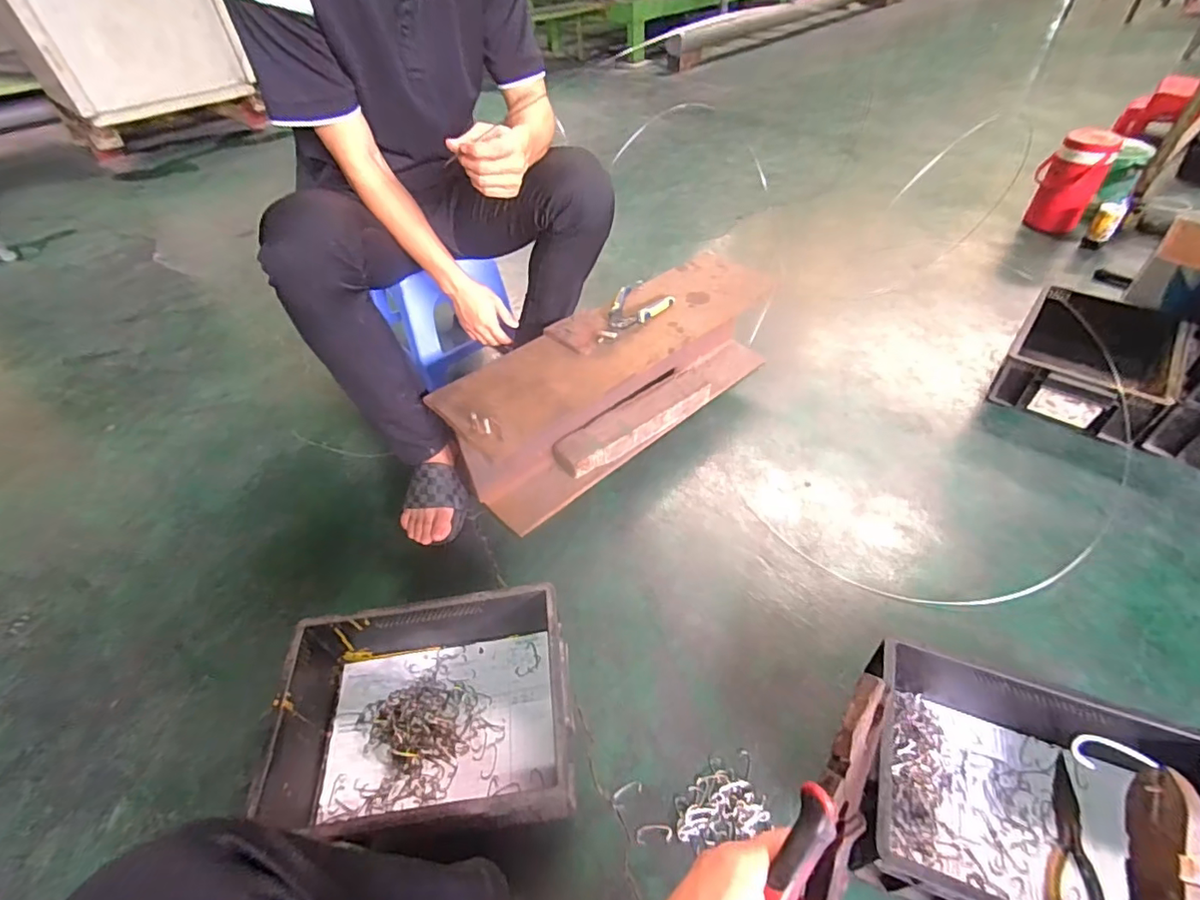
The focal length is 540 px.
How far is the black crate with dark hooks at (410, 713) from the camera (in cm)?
66.5
